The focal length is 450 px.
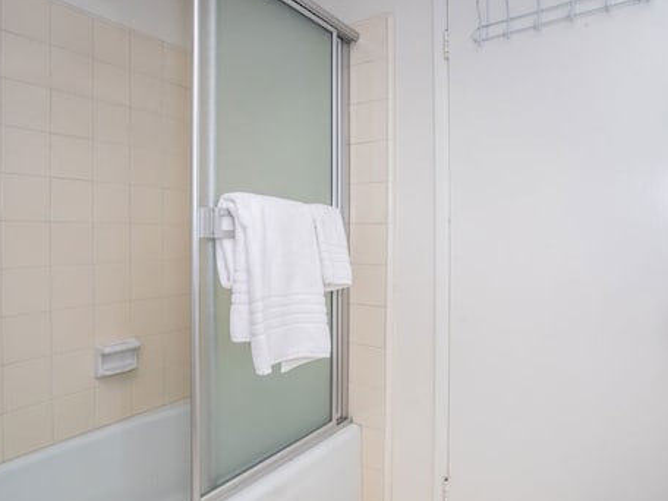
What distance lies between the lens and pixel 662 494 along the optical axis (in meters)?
1.35

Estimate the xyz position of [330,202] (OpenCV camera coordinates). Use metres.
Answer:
(-0.02, -0.19, 1.74)

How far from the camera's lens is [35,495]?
147 centimetres

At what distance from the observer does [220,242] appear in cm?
119

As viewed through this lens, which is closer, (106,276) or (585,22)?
(585,22)

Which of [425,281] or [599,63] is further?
[425,281]

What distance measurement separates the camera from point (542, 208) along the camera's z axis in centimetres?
147

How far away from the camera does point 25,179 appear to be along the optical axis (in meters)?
1.46

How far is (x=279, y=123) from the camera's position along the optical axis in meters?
1.46

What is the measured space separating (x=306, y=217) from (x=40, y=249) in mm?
965

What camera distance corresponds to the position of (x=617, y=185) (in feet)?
4.51

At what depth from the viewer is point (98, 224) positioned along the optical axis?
171 centimetres

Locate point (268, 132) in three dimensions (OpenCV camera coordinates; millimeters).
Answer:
(-211, -377, 1415)

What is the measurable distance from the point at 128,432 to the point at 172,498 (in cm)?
31

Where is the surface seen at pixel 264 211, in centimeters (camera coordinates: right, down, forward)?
(-19, -11, 122)

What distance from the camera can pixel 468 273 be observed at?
62.9 inches

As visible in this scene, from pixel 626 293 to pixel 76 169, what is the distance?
1873 mm

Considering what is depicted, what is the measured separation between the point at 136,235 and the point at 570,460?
176 centimetres

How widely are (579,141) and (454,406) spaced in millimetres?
956

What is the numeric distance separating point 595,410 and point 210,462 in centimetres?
113
